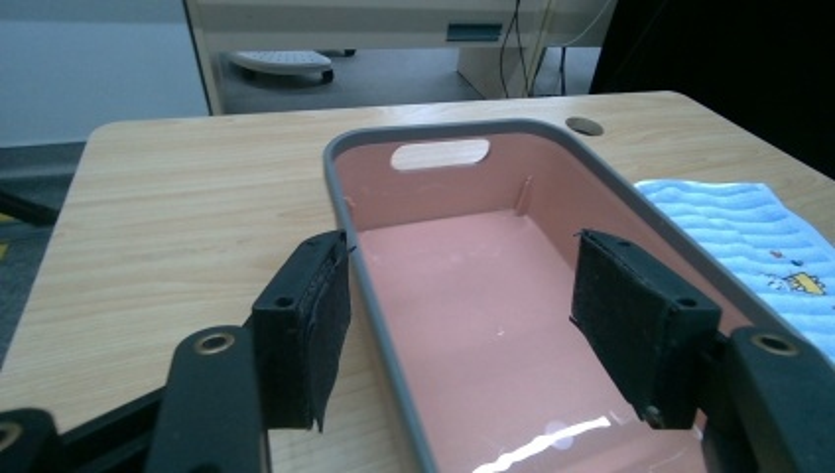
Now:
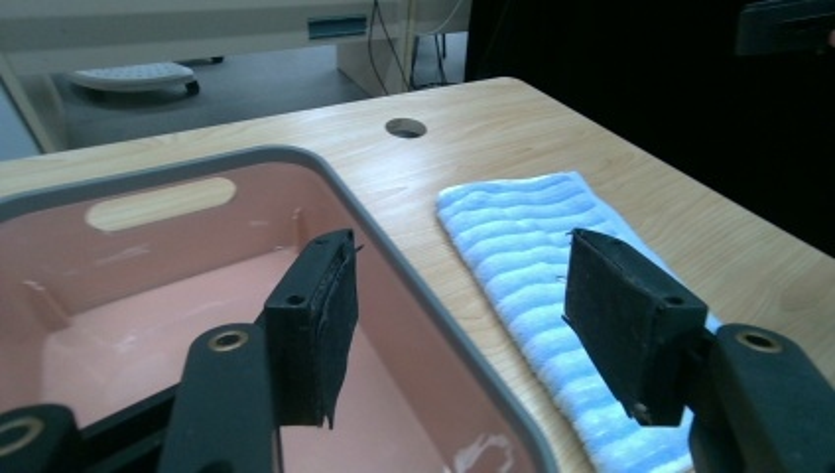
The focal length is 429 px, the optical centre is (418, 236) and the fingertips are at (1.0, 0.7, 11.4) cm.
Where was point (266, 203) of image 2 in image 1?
[506, 168]
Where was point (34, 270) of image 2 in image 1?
[353, 190]
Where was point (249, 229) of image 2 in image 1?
[484, 188]
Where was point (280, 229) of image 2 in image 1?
[506, 192]
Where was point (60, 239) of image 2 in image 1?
[371, 169]
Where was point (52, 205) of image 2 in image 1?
[379, 141]
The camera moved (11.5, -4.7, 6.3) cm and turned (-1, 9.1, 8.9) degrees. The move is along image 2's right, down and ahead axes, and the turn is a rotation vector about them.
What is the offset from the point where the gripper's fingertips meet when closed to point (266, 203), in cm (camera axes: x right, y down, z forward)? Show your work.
Same point in image 1: (506, 168)
Lens distortion: small
Without the rotation = (506, 168) rotated by (1, -9.1, -8.9) degrees = (425, 154)
Parallax in x = 425 − 266 = 159 px
Pixels from centre = 425 − 418 = 7 px
Depth = (focal length × move right − pixels from centre × move ahead) ÷ parallax = (429 × 11.5 − 7 × 6.3) ÷ 159 = (4933.5 − 44.1) ÷ 159 = 4889.4 ÷ 159 = 30.8 cm
Right of the camera = (x − centre x) × depth ÷ focal length = (266 − 418) × 30.8 ÷ 429 = -10.9 cm
Down from the camera = (y − centre y) × depth ÷ focal length = (203 − 236) × 30.8 ÷ 429 = -2.4 cm
Offset = (right, down, depth) − fingertips = (-10.9, -2.4, 30.8) − (1.0, 0.7, 11.4) = (-11.9, -3.1, 19.4) cm
Would closing now pinch that exact spot? no
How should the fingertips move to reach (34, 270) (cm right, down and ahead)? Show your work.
Same point in image 1: (353, 190)
Lens distortion: small
Without the rotation = (353, 190) rotated by (1, -9.1, -8.9) degrees = (274, 197)
Parallax in x = 274 − 34 = 240 px
Pixels from centre = 274 − 418 = -144 px
Depth = (focal length × move right − pixels from centre × move ahead) ÷ parallax = (429 × 11.5 − (-144) × 6.3) ÷ 240 = (4933.5 − (-907.2)) ÷ 240 = 5840.7 ÷ 240 = 24.3 cm
Right of the camera ≈ -22.0 cm
Down from the camera ≈ 2.0 cm
Offset = (right, down, depth) − fingertips = (-22.0, 2.0, 24.3) − (1.0, 0.7, 11.4) = (-23.0, 1.3, 12.9) cm
Would closing now pinch that exact spot? no
